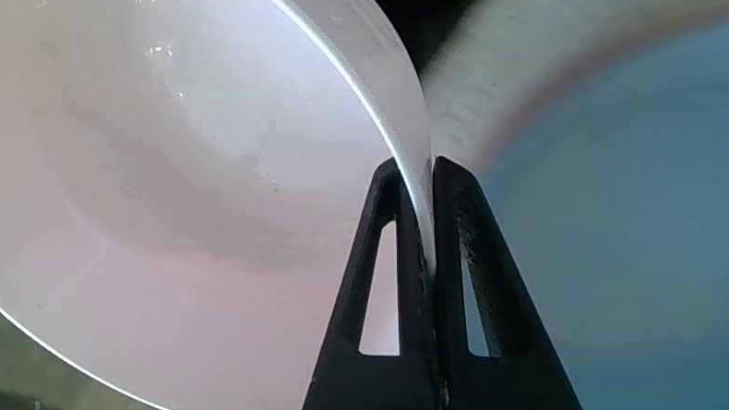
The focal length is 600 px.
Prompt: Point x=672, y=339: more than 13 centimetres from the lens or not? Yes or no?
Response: yes

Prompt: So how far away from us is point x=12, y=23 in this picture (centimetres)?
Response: Around 16.7 centimetres.

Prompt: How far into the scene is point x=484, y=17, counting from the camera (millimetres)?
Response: About 193 millimetres from the camera.

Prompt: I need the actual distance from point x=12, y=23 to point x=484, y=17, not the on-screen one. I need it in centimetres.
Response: Estimated: 14.1 centimetres.

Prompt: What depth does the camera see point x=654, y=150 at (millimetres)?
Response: Somewhere near 230 millimetres.

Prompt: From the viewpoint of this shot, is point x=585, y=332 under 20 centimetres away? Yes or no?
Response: no

